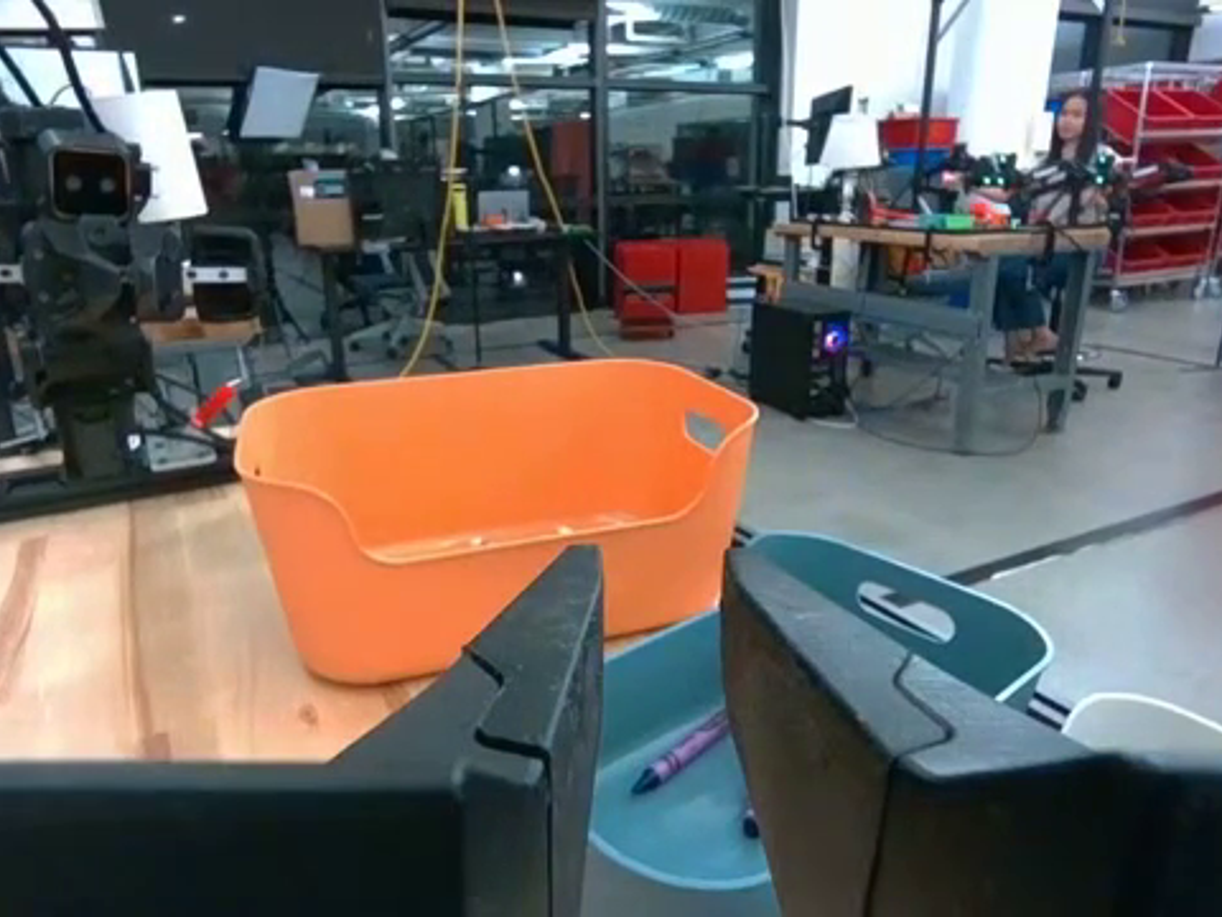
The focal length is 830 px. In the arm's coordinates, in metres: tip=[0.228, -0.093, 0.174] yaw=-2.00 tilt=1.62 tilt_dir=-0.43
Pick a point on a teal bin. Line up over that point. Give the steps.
Teal bin: pixel (991, 650)
Spot straight below the gripper: below the image
Error right in the image: about 0.141 m
Error up in the image: about 0.181 m
Image right, in the arm's axes = (cos(yaw), sin(yaw)) = (cos(-2.00), sin(-2.00)) = (-0.416, -0.909)
Image up, in the arm's axes = (-sin(yaw), cos(yaw)) = (0.909, -0.416)
Move = error right * image right + error up * image up = 0.141 * (-0.416, -0.909) + 0.181 * (0.909, -0.416) = (0.106, -0.203) m
Target = tip + move = (0.228, -0.093) + (0.106, -0.203) = (0.334, -0.296) m
Length of the move = sqrt(0.106^2 + (-0.203)^2) = 0.229 m
Lined up before moving (within 0.02 m)? 0.229 >= 0.02, so no
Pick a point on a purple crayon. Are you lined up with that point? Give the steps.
Purple crayon: pixel (696, 742)
Spot straight below the gripper: below the image
Error right in the image: about 0.028 m
Error up in the image: about 0.188 m
Image right, in the arm's axes = (cos(yaw), sin(yaw)) = (cos(-2.00), sin(-2.00)) = (-0.416, -0.909)
Image up, in the arm's axes = (-sin(yaw), cos(yaw)) = (0.909, -0.416)
Move = error right * image right + error up * image up = 0.028 * (-0.416, -0.909) + 0.188 * (0.909, -0.416) = (0.159, -0.104) m
Target = tip + move = (0.228, -0.093) + (0.159, -0.104) = (0.387, -0.197) m
Length of the move = sqrt(0.159^2 + (-0.104)^2) = 0.190 m
Lined up (within 0.02 m)? 0.190 >= 0.02, so no
